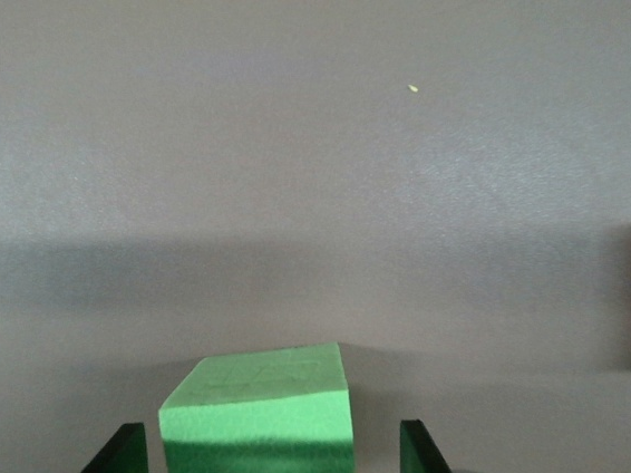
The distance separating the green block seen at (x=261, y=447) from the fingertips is 4 centimetres.
